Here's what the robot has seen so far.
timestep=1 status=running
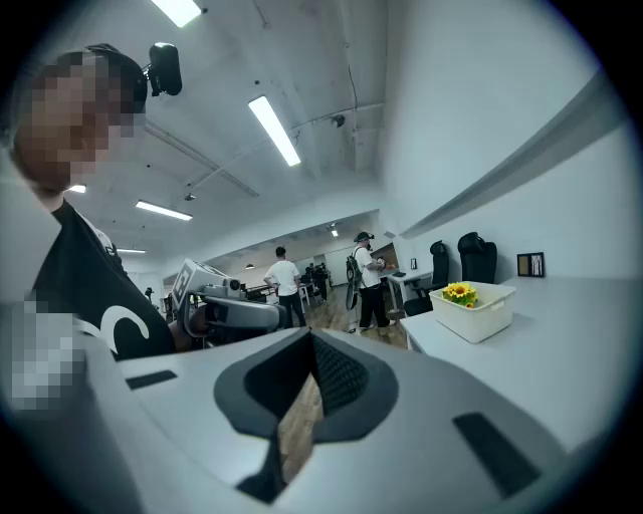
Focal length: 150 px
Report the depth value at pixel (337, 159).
Pixel (337, 159) appears at a camera distance of 9.3 feet.
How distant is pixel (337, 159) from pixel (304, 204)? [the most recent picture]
The vector from pixel (304, 204) to pixel (337, 159) has a length of 3.9 feet.
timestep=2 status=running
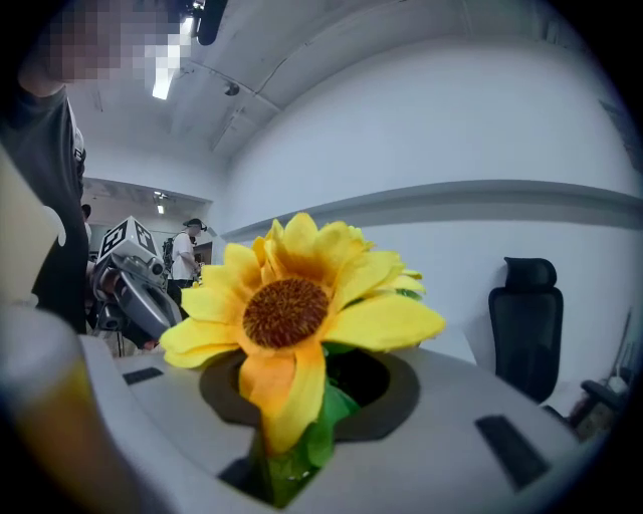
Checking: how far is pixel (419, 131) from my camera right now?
Pixel (419, 131) appears at a camera distance of 2.0 feet.
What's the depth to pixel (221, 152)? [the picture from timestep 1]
Along the camera's viewing axis, pixel (221, 152) is 6.7 feet out.
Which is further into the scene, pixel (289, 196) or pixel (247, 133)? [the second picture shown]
Comparing pixel (247, 133) and pixel (289, 196), the more distant object is pixel (247, 133).
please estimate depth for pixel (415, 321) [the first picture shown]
From the look of it, pixel (415, 321) is 2.3 feet from the camera.
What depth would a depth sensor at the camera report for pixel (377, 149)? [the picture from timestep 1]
Seen from the camera, pixel (377, 149) lies at a depth of 7.9 feet.
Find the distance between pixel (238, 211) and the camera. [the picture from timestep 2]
Measured from the camera, pixel (238, 211) is 6.5 feet away.
